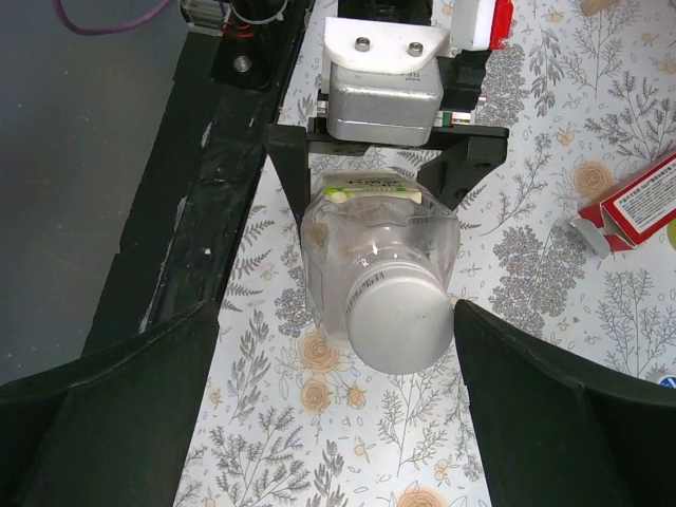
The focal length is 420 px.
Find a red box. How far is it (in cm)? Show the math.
Pixel: (620, 221)
Opposite edges: (621, 184), (653, 232)
Apparent span = sqrt((653 - 621)**2 + (232 - 184)**2) = 58 px
Actual span ~ 5.2 cm
Distance = focal length * actual span / apparent span = 420 * 5.2 / 58 = 37.7 cm
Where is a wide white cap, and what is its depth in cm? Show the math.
Pixel: (399, 311)
Opposite edges: (399, 261), (399, 373)
Apparent span = 373 - 261 = 112 px
Actual span ~ 4.1 cm
Distance = focal length * actual span / apparent span = 420 * 4.1 / 112 = 15.4 cm
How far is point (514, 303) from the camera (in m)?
0.402
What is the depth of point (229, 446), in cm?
39.2
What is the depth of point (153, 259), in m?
0.428
